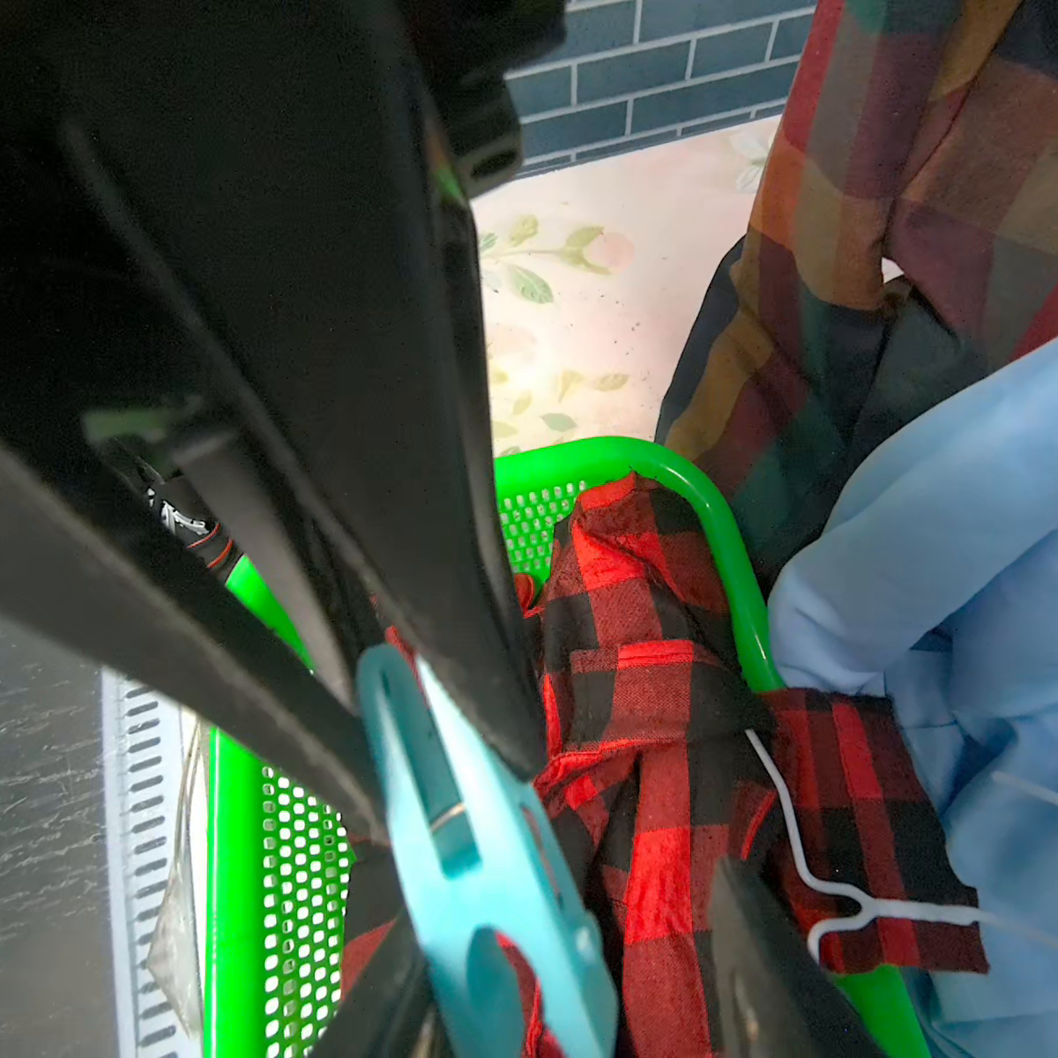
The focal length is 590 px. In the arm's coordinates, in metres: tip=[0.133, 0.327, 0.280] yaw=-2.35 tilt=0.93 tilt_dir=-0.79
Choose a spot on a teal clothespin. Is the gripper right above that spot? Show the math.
Teal clothespin: at (484, 872)
Spot straight below the gripper: (573, 883)
Error right in the image ~ -0.011 m
Error up in the image ~ 0.001 m
Image right, in the arm's axes = (cos(yaw), sin(yaw)) = (cos(-2.35), sin(-2.35)) = (-0.703, -0.711)
Image up, in the arm's axes = (-sin(yaw), cos(yaw)) = (0.711, -0.703)
Move = error right * image right + error up * image up = -0.011 * (-0.703, -0.711) + 0.001 * (0.711, -0.703) = (0.008, 0.007) m
Target = tip + move = (0.133, 0.327) + (0.008, 0.007) = (0.141, 0.334) m
Length of the move = sqrt(0.008**2 + 0.007**2) = 0.011 m
Lined up (within 0.02 m)? 0.011 < 0.02, so yes
